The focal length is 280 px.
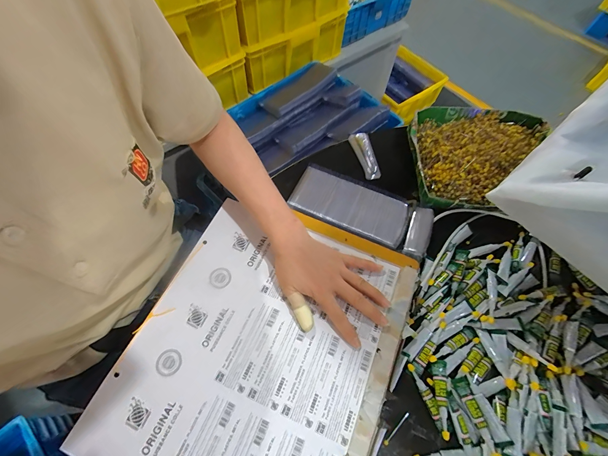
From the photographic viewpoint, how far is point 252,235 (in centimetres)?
41.0

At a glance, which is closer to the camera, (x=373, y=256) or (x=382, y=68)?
(x=373, y=256)

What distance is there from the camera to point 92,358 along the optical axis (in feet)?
1.209

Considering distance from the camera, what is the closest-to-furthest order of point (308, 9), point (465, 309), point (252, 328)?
point (252, 328) → point (465, 309) → point (308, 9)

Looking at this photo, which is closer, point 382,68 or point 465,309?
point 465,309

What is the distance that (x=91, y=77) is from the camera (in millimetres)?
191

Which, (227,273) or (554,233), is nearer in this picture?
(554,233)

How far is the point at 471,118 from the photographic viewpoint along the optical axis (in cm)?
55.5

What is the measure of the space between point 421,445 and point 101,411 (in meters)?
0.367

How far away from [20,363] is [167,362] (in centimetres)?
13.5

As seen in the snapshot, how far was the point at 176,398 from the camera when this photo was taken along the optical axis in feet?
1.034

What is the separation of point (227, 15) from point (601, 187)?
761mm

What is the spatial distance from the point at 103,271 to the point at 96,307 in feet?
0.220

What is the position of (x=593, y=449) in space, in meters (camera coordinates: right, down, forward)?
(0.327, 0.251, 0.320)

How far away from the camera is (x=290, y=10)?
75.8 centimetres

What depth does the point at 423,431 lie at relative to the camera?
347 mm

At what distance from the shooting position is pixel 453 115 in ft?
1.794

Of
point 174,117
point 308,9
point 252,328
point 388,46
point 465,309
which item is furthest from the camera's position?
point 388,46

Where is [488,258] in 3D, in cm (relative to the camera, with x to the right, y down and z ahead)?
(28.6, 4.7, 43.9)

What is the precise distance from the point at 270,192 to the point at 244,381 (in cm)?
22.9

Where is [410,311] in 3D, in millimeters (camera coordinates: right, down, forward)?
(147, 115, 390)

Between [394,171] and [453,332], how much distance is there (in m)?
0.284

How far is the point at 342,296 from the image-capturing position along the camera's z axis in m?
0.363
